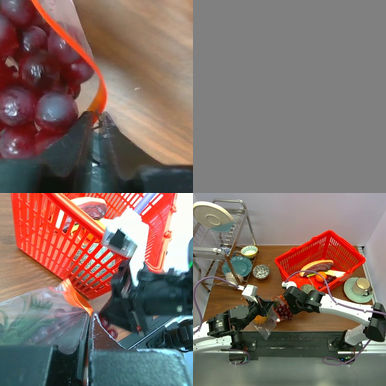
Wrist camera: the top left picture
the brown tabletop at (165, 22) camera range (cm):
25.5
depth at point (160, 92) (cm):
28.0
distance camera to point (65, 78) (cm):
14.6
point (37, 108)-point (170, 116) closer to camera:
point (37, 108)
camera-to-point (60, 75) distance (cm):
14.3
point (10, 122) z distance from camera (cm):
13.0
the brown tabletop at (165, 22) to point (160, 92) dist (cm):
7.4
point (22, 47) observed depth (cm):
14.1
